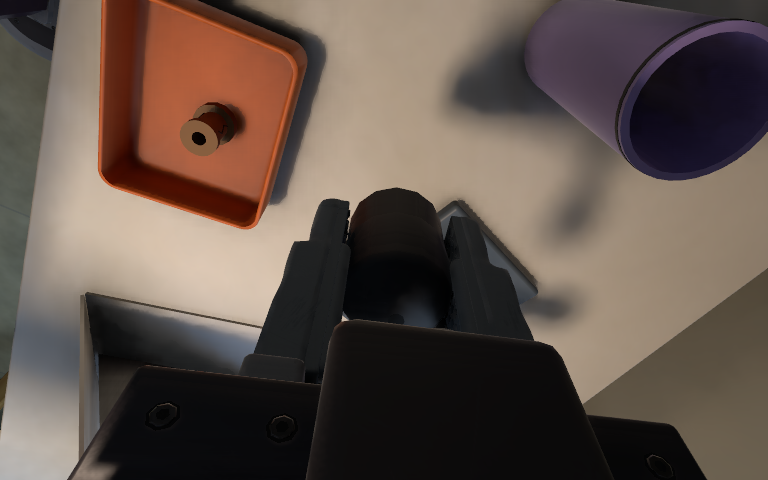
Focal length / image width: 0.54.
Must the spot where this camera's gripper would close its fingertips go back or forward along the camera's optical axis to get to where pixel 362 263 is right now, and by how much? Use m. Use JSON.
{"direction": "back", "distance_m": 0.037}

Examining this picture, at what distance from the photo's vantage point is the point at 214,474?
0.058m

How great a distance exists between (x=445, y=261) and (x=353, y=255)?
0.028 meters

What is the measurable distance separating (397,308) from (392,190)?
0.154 ft

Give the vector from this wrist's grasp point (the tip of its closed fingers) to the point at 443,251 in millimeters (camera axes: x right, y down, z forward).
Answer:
(15, 4, -26)

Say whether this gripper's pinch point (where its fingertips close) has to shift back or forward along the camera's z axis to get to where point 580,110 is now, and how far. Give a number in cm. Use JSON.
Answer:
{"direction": "forward", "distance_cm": 4.0}

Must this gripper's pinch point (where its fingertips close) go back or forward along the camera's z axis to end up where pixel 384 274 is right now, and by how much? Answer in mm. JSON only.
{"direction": "back", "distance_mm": 38}

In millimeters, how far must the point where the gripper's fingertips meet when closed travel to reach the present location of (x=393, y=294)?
40

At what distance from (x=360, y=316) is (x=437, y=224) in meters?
0.044

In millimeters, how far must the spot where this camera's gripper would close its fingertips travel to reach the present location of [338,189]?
184

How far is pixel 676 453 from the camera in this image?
0.071 metres

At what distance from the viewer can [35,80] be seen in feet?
3.312

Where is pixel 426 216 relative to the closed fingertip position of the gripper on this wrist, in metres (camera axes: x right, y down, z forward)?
(0.011, -0.008, -0.014)

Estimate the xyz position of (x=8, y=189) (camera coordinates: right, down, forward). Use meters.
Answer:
(-1.040, -0.140, 1.170)

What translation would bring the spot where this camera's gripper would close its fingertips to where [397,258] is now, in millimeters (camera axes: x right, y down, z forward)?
(0, 5, -39)

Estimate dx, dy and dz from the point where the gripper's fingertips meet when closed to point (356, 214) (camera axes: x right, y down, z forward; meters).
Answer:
(-0.014, -0.009, -0.006)

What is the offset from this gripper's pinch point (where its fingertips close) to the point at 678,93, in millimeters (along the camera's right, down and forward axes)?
(139, -71, 47)

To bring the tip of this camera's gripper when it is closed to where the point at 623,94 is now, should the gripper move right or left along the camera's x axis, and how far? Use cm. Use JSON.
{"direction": "right", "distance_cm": 8.5}

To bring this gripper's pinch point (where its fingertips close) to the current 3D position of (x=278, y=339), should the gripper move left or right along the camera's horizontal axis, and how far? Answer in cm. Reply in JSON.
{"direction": "left", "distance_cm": 2.7}

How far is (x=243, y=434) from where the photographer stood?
6.3 centimetres
